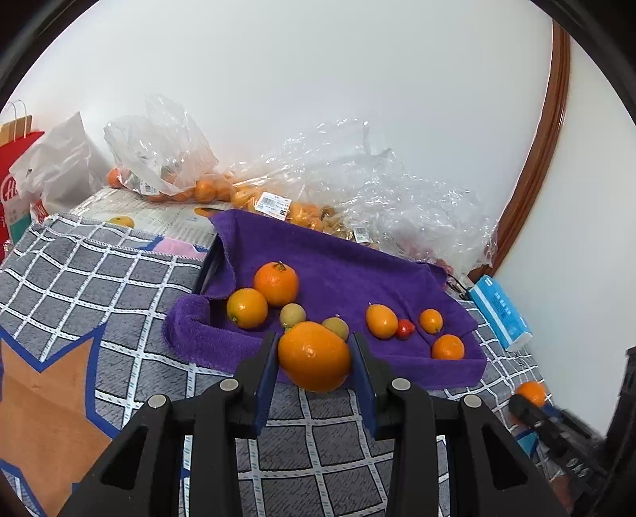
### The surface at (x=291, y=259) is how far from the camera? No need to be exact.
The depth is 12 in.

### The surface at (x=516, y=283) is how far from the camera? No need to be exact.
The depth is 21 in.

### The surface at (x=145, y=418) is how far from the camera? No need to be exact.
The depth is 2 in.

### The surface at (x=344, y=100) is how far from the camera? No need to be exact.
The depth is 15 in.

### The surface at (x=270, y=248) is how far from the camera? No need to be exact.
The depth is 12 in.

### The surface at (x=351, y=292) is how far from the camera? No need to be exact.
The depth is 12 in.

